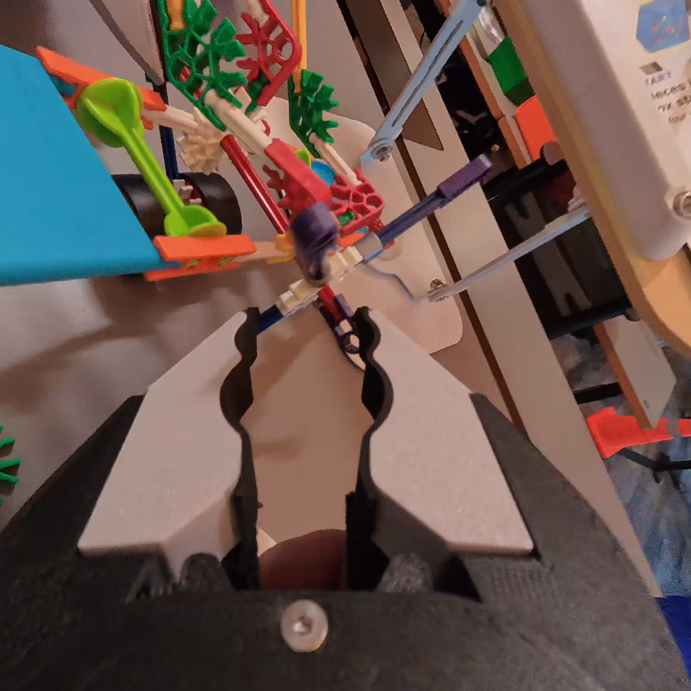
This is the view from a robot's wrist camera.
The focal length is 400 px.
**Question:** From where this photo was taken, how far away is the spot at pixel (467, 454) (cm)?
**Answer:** About 8.0 cm.

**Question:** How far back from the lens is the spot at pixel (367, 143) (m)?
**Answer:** About 0.379 m.

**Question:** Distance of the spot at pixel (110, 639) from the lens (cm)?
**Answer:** About 4.5 cm.

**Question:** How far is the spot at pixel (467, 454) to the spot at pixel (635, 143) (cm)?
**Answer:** About 16.9 cm.

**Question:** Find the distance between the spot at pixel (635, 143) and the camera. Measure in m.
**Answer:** About 0.176 m.

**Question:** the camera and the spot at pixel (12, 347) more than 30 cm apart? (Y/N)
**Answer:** N.

